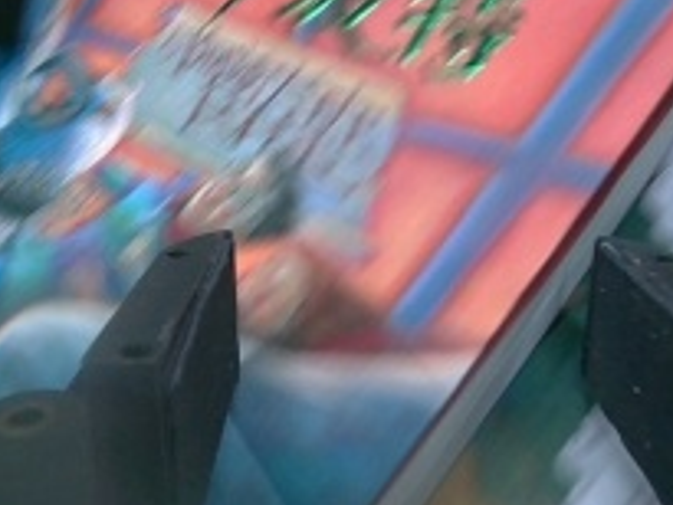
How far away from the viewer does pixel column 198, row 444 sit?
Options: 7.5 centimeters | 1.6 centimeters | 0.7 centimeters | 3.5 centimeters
7.5 centimeters
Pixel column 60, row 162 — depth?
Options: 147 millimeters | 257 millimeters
147 millimeters
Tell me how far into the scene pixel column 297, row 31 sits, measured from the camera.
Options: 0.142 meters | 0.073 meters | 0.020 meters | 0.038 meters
0.142 meters
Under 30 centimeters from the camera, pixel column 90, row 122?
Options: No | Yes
Yes
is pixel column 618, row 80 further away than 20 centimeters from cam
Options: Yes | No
No
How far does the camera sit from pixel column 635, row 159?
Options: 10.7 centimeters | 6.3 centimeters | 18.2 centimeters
10.7 centimeters
